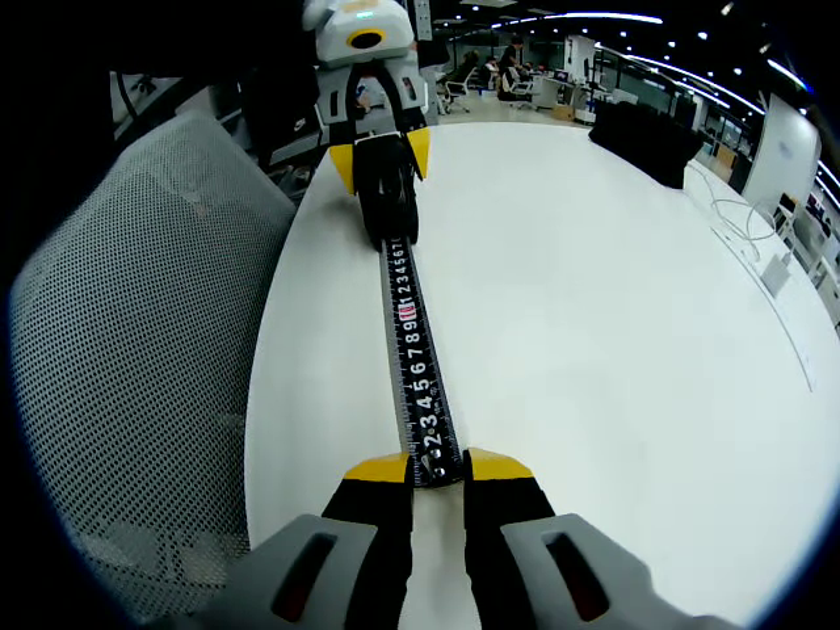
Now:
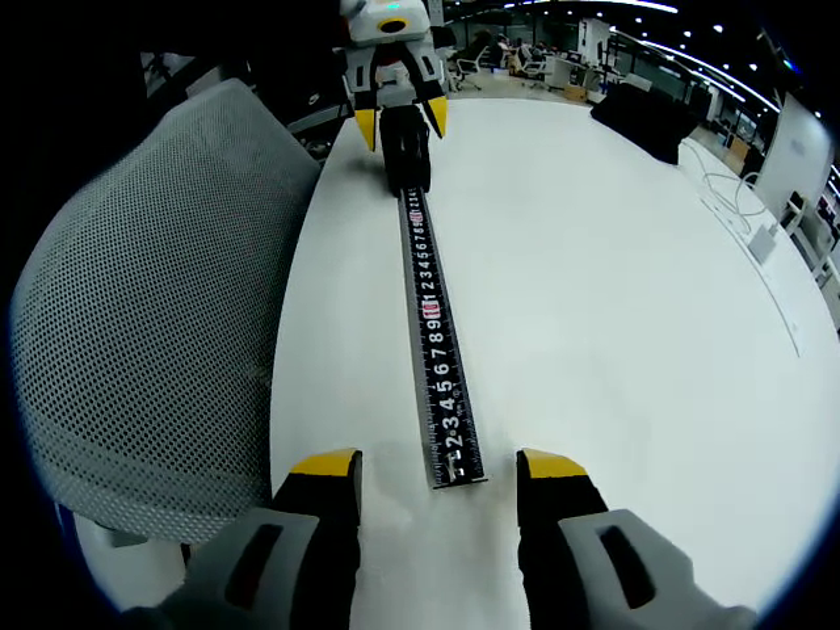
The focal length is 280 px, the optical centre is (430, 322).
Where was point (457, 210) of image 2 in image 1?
[448, 263]
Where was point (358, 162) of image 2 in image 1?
[336, 201]
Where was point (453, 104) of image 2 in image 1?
[441, 130]
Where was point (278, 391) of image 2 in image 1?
[253, 488]
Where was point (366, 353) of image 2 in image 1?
[345, 455]
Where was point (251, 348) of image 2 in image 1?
[221, 430]
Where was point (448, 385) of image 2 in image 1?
moved
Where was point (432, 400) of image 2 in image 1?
moved
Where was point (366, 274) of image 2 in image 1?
[342, 351]
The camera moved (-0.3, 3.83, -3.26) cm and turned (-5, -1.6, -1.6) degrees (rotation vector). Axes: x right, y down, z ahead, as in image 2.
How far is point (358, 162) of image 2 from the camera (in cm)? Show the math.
Same point in image 1: (336, 201)
Lens distortion: too large to triangulate
Depth ≈ 32.4 cm
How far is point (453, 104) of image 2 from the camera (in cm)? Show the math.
Same point in image 1: (441, 130)
Lens distortion: too large to triangulate
Depth ≈ 45.8 cm
